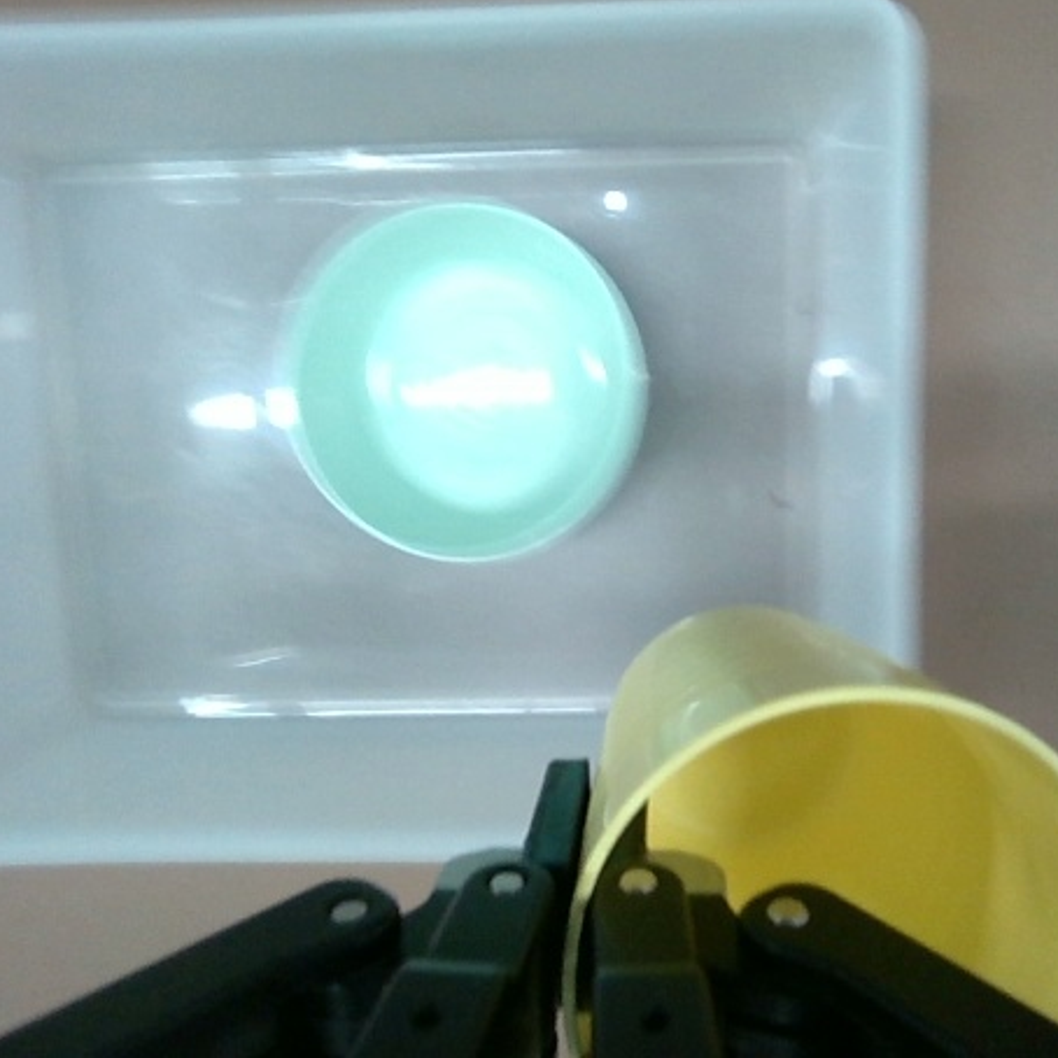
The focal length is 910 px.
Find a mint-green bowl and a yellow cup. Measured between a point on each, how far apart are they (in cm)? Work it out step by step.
Mint-green bowl: pixel (469, 376), depth ≈ 34.8 cm
Yellow cup: pixel (786, 756), depth ≈ 20.3 cm
Offset in the image plane ≈ 14.6 cm
Depth offset = 34.8 − 20.3 = 14.5 cm
Total distance = √(offset in the image plane² + depth offset²) = √(14.6² + 14.5²) = 20.6 cm
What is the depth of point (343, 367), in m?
0.343
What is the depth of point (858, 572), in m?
0.301
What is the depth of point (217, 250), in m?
0.343
